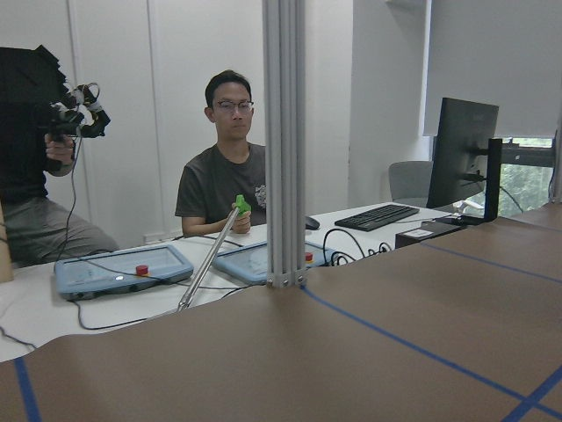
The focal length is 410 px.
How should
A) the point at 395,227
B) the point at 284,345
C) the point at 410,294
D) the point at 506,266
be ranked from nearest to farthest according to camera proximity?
the point at 284,345 < the point at 410,294 < the point at 506,266 < the point at 395,227

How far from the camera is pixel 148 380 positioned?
42.9 cm

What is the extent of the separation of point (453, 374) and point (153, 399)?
1.013ft

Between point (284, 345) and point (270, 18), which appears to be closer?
point (284, 345)

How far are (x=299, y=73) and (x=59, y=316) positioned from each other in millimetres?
635

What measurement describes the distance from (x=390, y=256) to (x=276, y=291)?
246mm

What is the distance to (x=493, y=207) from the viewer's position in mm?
1034

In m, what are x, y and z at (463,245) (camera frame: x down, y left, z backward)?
(0.068, -0.374, -0.836)

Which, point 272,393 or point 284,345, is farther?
point 284,345

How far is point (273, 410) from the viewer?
38.2cm

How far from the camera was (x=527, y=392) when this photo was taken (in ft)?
1.30

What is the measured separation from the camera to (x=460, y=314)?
1.811ft

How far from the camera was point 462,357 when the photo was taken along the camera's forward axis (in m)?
0.45

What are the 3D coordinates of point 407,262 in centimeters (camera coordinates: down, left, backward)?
(9.1, -23.0, -74.4)

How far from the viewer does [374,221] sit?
1.19 m

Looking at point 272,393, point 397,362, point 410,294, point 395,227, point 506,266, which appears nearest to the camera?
point 272,393

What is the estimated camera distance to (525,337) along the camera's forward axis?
0.49 metres

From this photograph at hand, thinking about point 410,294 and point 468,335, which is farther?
point 410,294

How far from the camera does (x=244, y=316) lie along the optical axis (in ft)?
1.85

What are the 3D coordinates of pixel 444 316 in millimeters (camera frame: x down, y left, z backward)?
(139, -221, -549)

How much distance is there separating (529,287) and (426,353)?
292mm

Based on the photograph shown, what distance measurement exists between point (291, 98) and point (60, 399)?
0.47 meters

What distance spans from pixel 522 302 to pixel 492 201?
0.51m
